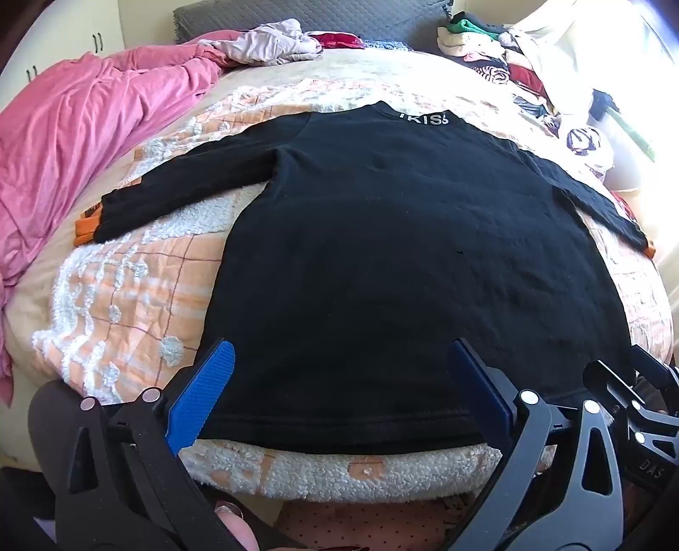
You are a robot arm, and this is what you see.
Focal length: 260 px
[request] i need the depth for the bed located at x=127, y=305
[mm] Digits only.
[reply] 178
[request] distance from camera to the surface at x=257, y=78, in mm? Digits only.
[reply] 676
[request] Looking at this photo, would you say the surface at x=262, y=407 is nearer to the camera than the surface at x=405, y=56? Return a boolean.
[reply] True
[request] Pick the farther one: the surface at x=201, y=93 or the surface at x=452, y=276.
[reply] surface at x=201, y=93
